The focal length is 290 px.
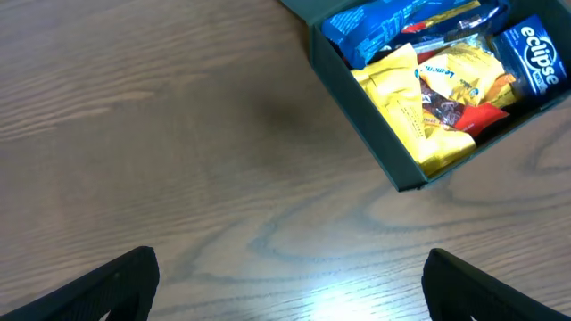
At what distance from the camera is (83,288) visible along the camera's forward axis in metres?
0.065

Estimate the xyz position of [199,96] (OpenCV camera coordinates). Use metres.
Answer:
(-0.109, -0.080, 0.358)

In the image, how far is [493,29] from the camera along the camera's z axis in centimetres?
29.2

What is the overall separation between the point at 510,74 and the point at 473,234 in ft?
0.539

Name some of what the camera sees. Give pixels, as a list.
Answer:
- container (375,144)

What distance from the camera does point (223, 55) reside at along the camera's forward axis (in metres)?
0.364

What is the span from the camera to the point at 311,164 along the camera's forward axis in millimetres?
332

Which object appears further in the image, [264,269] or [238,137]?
[238,137]

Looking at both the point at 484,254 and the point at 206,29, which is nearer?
the point at 484,254

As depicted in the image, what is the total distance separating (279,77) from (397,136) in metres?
0.174

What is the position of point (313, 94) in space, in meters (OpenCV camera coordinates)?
(0.031, -0.079, 0.345)

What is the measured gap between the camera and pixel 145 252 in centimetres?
8.9

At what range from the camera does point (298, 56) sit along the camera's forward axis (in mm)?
354

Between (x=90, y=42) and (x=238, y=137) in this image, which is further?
(x=90, y=42)

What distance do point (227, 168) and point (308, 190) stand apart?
97 millimetres

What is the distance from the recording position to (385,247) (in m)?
0.311

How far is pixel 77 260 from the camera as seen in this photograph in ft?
1.115

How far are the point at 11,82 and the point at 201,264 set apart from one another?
35.9cm
